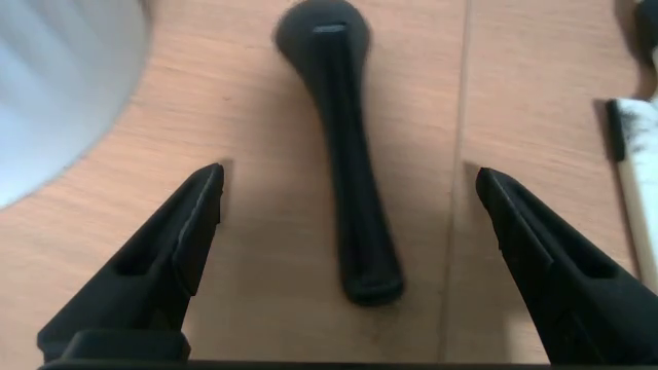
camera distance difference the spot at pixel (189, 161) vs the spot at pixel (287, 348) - 3 centimetres.
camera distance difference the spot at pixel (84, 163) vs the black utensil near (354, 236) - 3 centimetres.
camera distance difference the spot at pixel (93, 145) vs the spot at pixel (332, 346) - 3 centimetres.
